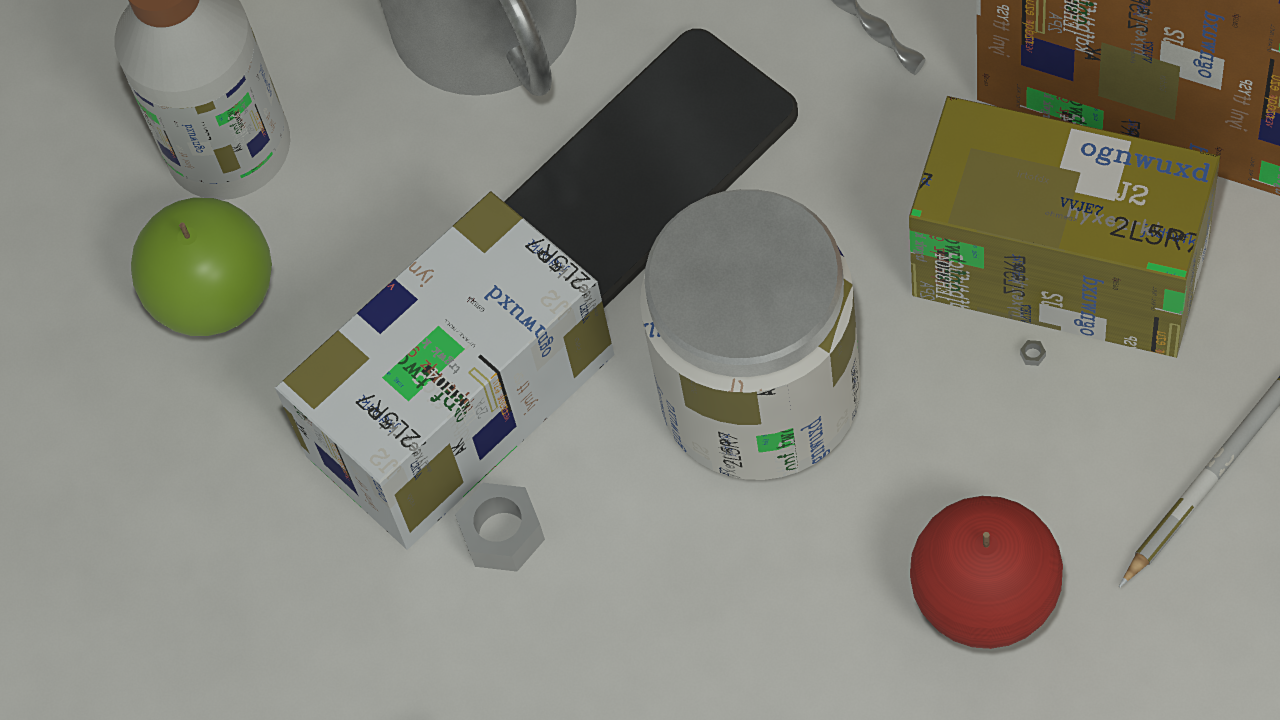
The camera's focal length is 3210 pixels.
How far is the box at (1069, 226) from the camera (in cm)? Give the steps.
Real size ≈ 12.2 cm
Edges: (917, 191), (1203, 257)
Apparent size = √((1203 − 917)² + (257 − 191)²) = 294 px
Distance = focal length × real size / apparent size = 3210 × 12.2 / 294 = 133.2 cm
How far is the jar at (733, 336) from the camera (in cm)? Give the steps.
Real size ≈ 8.4 cm
Edges: (649, 349), (855, 319)
Apparent size = √((855 − 649)² + (349 − 319)²) = 208 px
Distance = focal length × real size / apparent size = 3210 × 8.4 / 208 = 129.6 cm
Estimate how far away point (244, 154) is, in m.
1.433
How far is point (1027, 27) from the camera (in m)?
1.373
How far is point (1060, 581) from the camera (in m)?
1.303
